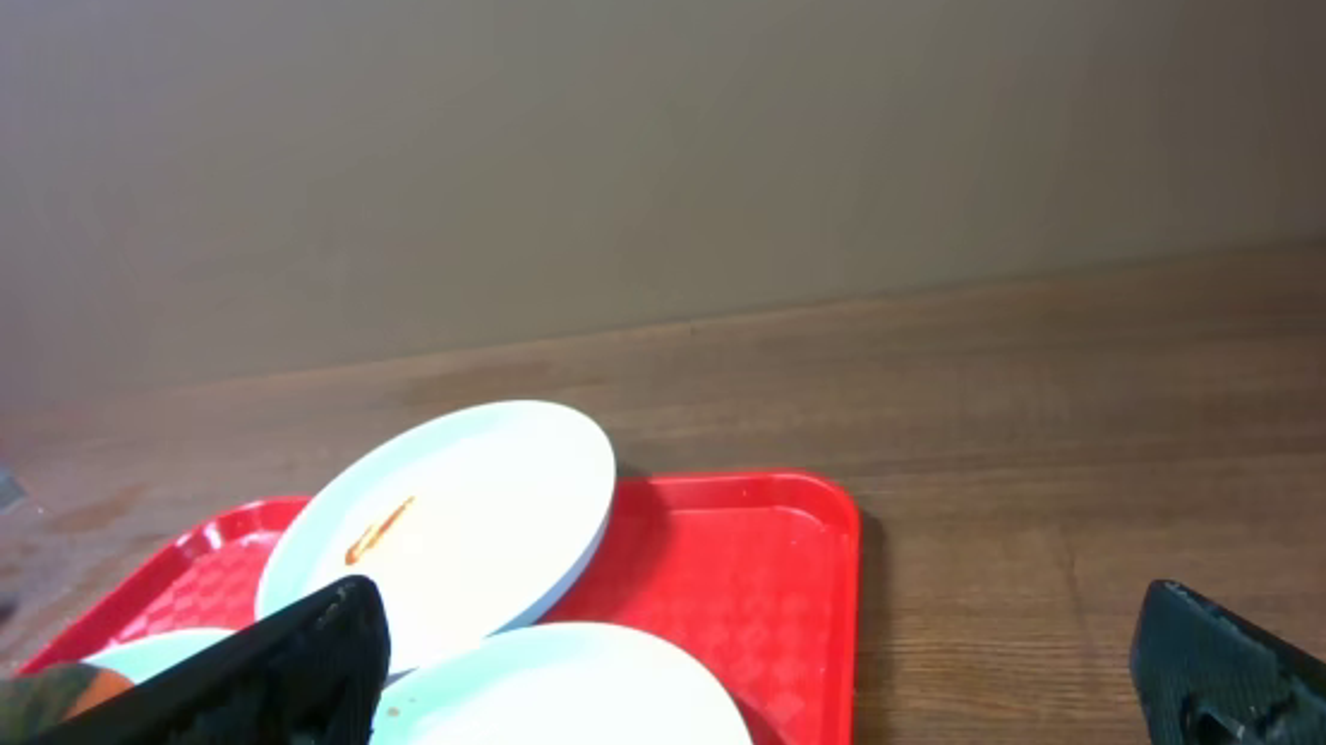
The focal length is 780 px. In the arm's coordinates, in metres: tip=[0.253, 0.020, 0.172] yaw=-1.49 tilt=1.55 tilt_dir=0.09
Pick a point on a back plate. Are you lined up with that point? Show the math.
Back plate: pixel (444, 528)
Going straight down, the gripper lands: below the picture
Gap right in the picture ≈ -0.207 m
Gap up in the picture ≈ 0.259 m
Picture right, in the arm's axes = (cos(yaw), sin(yaw)) = (cos(-1.49), sin(-1.49)) = (0.081, -0.997)
Picture up, in the arm's axes = (-sin(yaw), cos(yaw)) = (0.997, 0.081)
Move = gap right × picture right + gap up × picture up = -0.207 × (0.081, -0.997) + 0.259 × (0.997, 0.081) = (0.241, 0.227) m
New position = tip + move = (0.253, 0.020) + (0.241, 0.227) = (0.494, 0.247) m
Length of the move = √(0.241² + 0.227²) = 0.331 m
Lined up (within 0.02 m)? 0.331 ≥ 0.02, so no
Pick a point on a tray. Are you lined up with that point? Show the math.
Tray: pixel (746, 549)
Going straight down, the gripper lands: below the picture
Gap right in the picture ≈ -0.040 m
Gap up in the picture ≈ 0.220 m
Picture right, in the arm's axes = (cos(yaw), sin(yaw)) = (cos(-1.49), sin(-1.49)) = (0.081, -0.997)
Picture up, in the arm's axes = (-sin(yaw), cos(yaw)) = (0.997, 0.081)
Move = gap right × picture right + gap up × picture up = -0.040 × (0.081, -0.997) + 0.220 × (0.997, 0.081) = (0.216, 0.058) m
New position = tip + move = (0.253, 0.020) + (0.216, 0.058) = (0.469, 0.078) m
Length of the move = √(0.216² + 0.058²) = 0.224 m
Lined up (within 0.02 m)? 0.224 ≥ 0.02, so no
